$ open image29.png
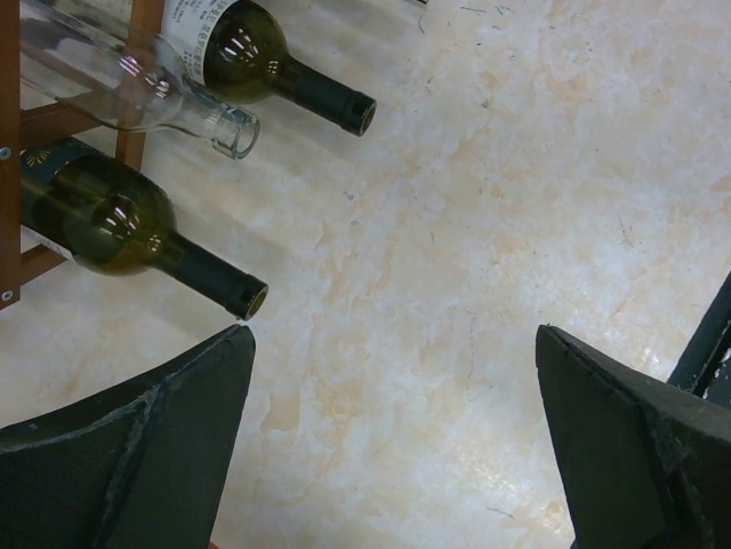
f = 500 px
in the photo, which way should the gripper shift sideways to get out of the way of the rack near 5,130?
right

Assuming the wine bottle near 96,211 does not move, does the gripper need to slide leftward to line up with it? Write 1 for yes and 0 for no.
1

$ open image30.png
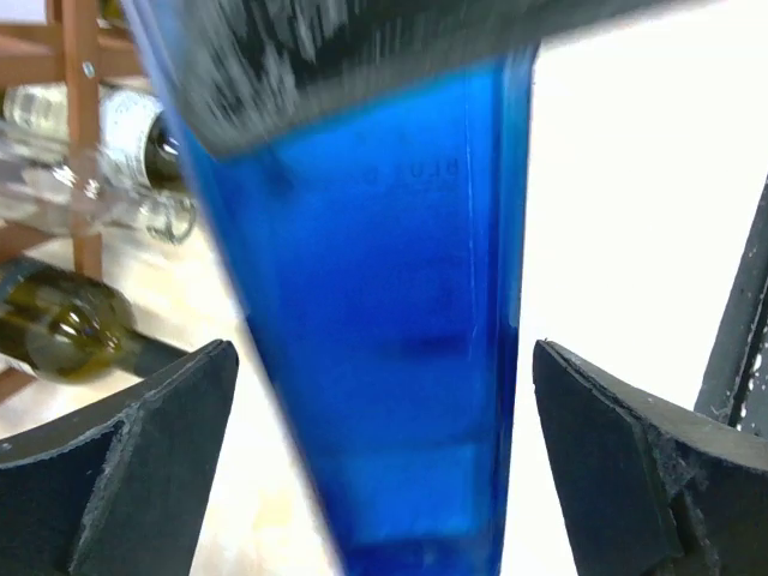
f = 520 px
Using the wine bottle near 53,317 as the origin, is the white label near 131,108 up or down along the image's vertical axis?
up

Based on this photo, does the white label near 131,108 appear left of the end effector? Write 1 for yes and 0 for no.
1

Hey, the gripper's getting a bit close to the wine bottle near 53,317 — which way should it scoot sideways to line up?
left

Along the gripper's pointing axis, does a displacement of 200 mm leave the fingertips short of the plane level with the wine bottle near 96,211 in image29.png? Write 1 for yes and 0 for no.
0

